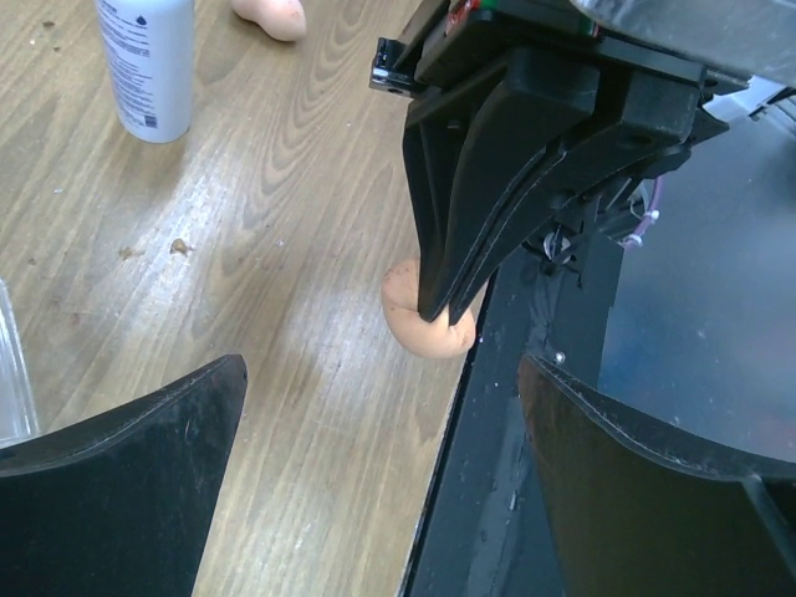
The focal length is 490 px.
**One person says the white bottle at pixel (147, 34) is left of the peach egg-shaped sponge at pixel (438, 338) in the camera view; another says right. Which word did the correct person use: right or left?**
left

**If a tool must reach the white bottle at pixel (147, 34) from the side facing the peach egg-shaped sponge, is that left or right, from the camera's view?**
right

